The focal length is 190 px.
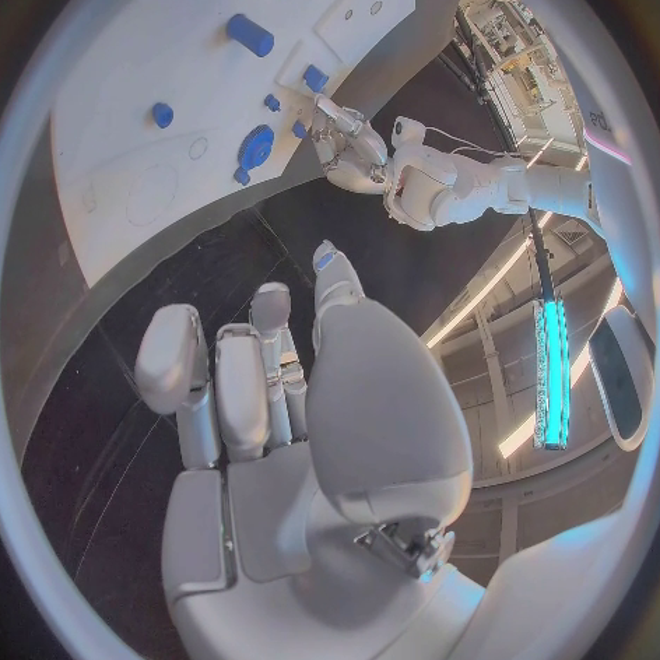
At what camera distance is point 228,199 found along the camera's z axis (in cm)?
26.5

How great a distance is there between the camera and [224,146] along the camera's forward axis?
162 mm

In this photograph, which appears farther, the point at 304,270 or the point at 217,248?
the point at 304,270

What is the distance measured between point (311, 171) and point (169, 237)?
0.455m

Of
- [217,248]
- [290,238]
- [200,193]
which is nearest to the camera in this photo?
[200,193]

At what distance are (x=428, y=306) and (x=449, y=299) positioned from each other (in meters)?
0.170

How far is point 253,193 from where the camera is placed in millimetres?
330

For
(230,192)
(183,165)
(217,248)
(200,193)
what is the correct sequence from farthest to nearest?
(217,248) > (230,192) > (200,193) > (183,165)

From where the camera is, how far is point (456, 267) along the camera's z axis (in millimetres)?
1070

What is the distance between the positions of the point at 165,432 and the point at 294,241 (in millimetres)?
845

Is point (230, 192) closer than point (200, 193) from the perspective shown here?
No

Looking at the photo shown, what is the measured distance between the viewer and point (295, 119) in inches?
9.17

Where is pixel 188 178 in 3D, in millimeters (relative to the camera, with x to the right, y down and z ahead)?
(-160, -138, 149)

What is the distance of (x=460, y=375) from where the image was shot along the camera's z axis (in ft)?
7.488

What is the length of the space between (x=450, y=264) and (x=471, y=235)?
23.0cm

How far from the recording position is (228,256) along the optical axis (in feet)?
2.203

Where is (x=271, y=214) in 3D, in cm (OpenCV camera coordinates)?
(-26.8, -43.0, 78.7)

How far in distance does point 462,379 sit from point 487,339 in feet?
1.939

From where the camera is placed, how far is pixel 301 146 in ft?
1.085

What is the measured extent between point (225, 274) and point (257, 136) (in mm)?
576

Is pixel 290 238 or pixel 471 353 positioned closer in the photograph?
pixel 290 238

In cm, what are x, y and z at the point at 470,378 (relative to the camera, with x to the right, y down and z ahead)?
(195.9, 53.8, 217.1)

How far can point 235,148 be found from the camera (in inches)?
7.22
